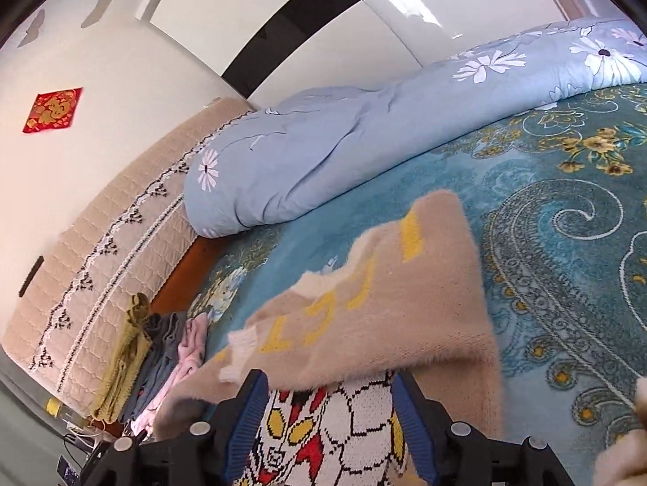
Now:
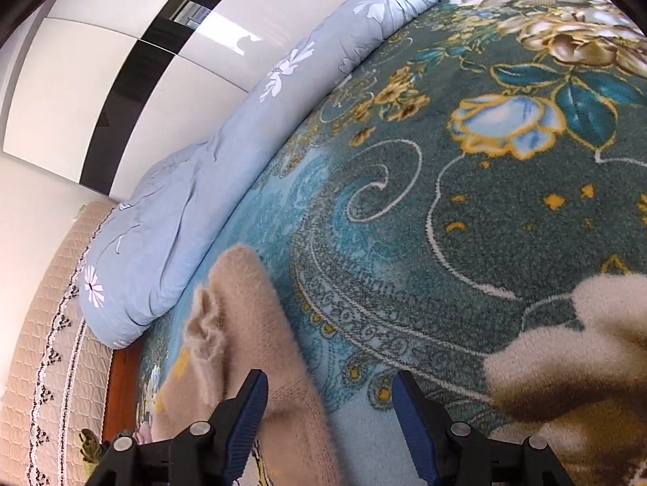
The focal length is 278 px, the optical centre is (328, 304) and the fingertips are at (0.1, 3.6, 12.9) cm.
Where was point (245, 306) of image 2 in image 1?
[449, 248]
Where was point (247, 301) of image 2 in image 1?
[452, 244]
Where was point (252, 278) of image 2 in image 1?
[462, 227]
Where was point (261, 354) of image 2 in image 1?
[457, 296]
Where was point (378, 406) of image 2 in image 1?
[554, 385]
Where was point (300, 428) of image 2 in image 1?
[478, 379]
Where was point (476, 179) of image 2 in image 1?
out of view
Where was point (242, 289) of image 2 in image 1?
[449, 231]
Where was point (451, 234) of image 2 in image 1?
[636, 283]
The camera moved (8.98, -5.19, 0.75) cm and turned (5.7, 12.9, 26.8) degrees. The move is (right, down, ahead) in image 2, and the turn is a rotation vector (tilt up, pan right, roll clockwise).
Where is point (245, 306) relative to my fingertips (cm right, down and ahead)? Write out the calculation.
In image 1: (449, 248)
Lens distortion: too large to triangulate
Depth ≈ 19.8 cm
Right of the camera ≈ -6.1 cm
Down from the camera ≈ 0.1 cm
From the fingertips = (right, down, depth) - fingertips = (-6.1, 0.1, 19.8) - (0.1, 3.6, 12.9) = (-6.2, -3.5, 6.9) cm
Is that point where the fingertips would close? no
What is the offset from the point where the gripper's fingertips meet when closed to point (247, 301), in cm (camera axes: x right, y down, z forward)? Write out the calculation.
In image 1: (452, 244)
Lens distortion: too large to triangulate
Depth ≈ 19.9 cm
Right of the camera = (x - centre x) × depth / focal length = (247 - 328) × 19.9 / 278 = -5.8 cm
Down from the camera = (y - centre y) × depth / focal length = (301 - 304) × 19.9 / 278 = -0.2 cm
From the fingertips = (right, down, depth) - fingertips = (-5.8, -0.2, 19.9) - (0.1, 3.6, 12.9) = (-5.9, -3.8, 7.0) cm
Is that point where the fingertips would close? no
